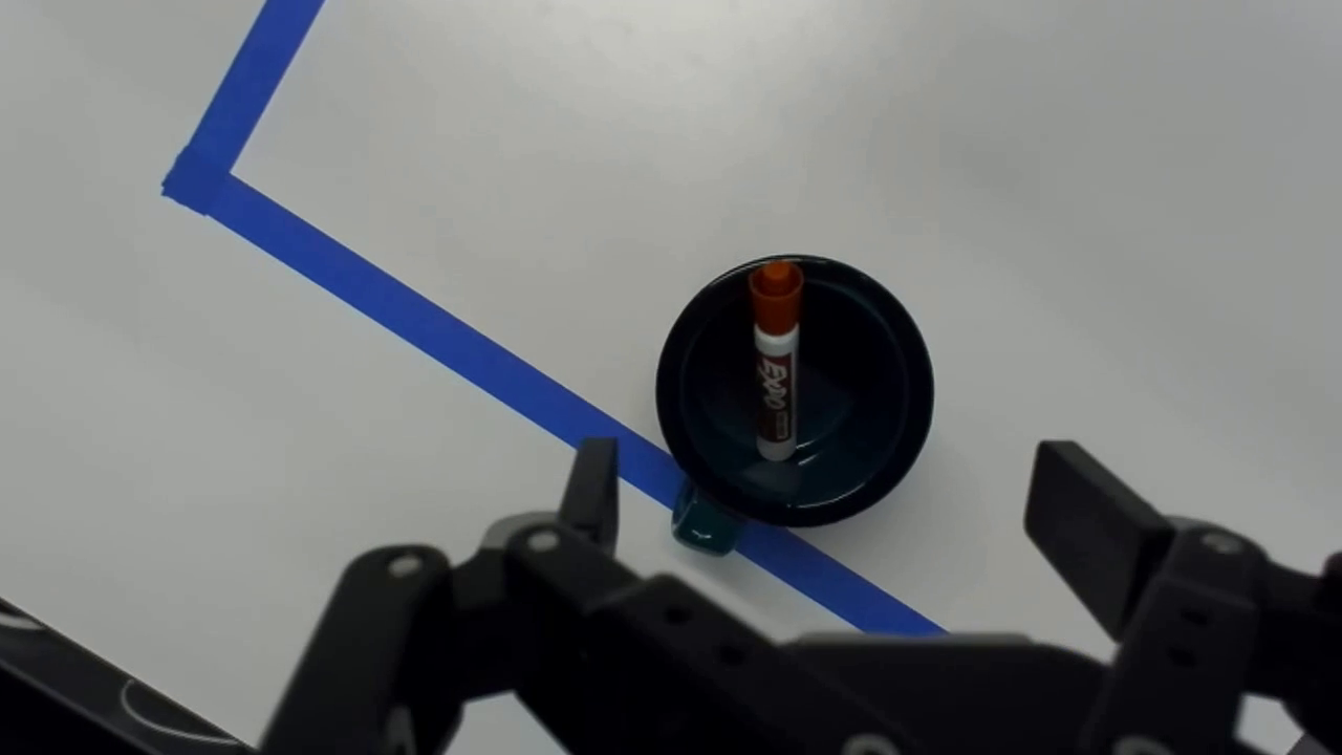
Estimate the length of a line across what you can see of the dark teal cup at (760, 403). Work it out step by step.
Real size: about 10.3 cm
Edges: (658, 417), (932, 381)
Size in pixels = sqrt((932 - 658)^2 + (417 - 381)^2) = 276 px
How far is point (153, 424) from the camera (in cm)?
39.5
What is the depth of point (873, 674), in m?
0.090
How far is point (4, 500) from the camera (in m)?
0.404
